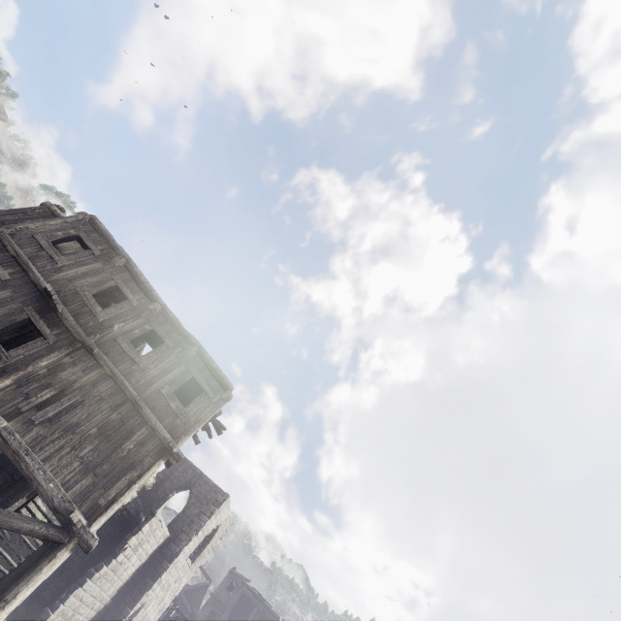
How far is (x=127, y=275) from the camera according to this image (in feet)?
39.4

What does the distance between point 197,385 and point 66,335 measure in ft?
14.7

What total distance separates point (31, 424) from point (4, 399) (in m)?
0.97

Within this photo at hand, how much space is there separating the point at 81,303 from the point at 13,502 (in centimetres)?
617

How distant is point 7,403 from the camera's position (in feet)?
27.7

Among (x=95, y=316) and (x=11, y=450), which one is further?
(x=95, y=316)

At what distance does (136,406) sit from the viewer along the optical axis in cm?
1012

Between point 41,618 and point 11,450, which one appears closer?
point 11,450

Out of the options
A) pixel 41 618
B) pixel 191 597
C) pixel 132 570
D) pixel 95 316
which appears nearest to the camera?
pixel 95 316

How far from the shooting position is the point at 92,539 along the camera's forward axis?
827 cm

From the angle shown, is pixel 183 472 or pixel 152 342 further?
pixel 183 472

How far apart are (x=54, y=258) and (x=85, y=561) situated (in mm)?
22094

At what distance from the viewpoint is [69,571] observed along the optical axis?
782 inches

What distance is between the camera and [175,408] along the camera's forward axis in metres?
10.8

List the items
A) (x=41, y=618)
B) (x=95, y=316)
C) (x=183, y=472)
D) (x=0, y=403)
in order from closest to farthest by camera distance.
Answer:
(x=0, y=403) → (x=95, y=316) → (x=41, y=618) → (x=183, y=472)

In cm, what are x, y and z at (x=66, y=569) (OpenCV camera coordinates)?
(-1539, 1630, 1958)

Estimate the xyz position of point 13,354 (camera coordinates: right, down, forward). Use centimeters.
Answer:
(-855, 127, 893)

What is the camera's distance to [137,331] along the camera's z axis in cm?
1122

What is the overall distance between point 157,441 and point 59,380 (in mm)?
3426

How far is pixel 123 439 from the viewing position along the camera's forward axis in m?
9.62

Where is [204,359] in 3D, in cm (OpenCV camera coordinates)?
(-417, 192, 1217)

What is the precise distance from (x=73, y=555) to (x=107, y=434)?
59.3ft

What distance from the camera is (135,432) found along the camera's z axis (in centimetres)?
987
